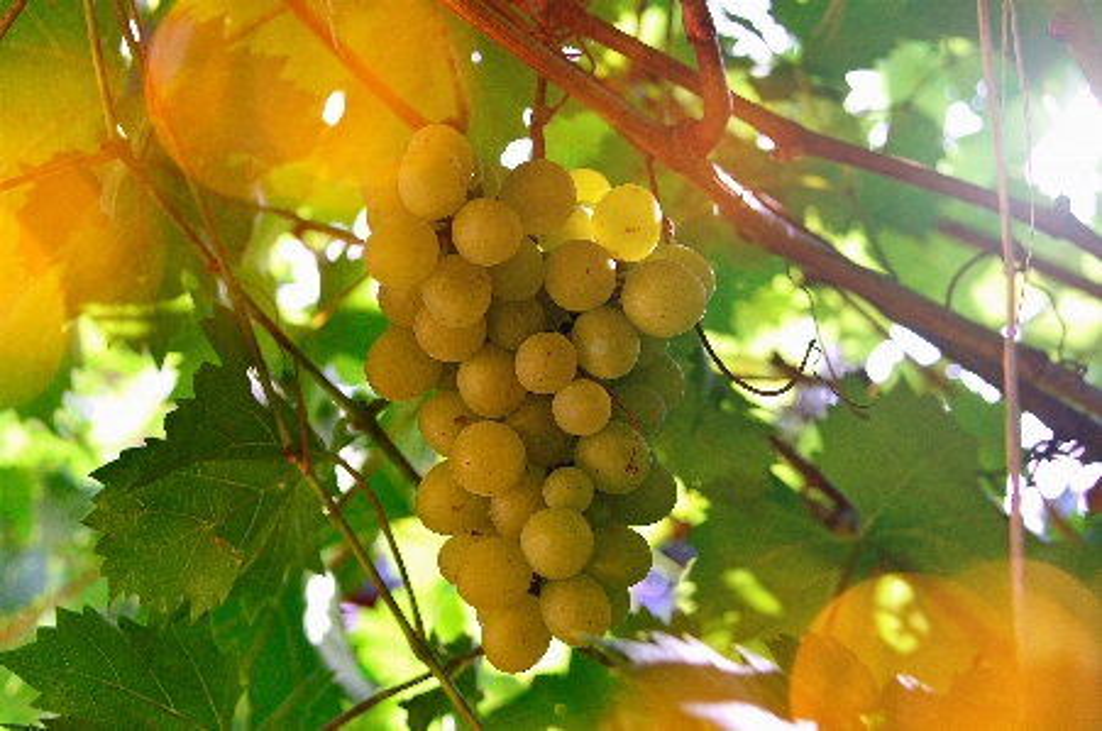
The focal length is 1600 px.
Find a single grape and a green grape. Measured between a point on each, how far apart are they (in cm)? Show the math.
Single grape: pixel (663, 297), depth ≈ 38.2 cm
Green grape: pixel (436, 172), depth ≈ 37.4 cm
Offset in the image plane ≈ 6.1 cm
Depth offset = 38.2 − 37.4 = 0.8 cm
Straight-line distance = √(offset in the image plane² + depth offset²) = √(6.1² + 0.8²) = 6.2 cm
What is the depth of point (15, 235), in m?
0.495
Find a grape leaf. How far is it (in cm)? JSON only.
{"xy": [206, 499], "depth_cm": 43.0}
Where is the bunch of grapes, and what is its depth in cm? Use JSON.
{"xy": [531, 380], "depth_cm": 38.2}
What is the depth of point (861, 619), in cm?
47.5
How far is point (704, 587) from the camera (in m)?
0.491
